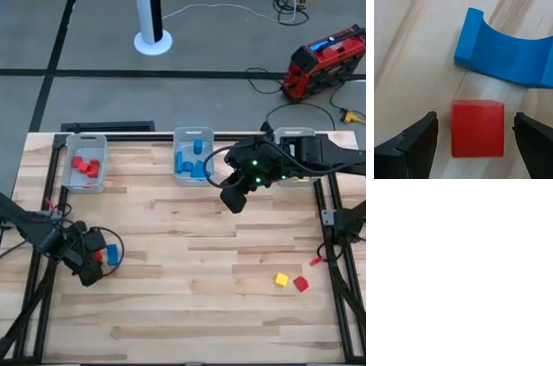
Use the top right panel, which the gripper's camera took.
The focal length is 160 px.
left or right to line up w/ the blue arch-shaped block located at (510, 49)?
right

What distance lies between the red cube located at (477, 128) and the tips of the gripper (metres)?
0.024

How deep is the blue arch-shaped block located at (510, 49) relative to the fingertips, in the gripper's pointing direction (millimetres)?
7

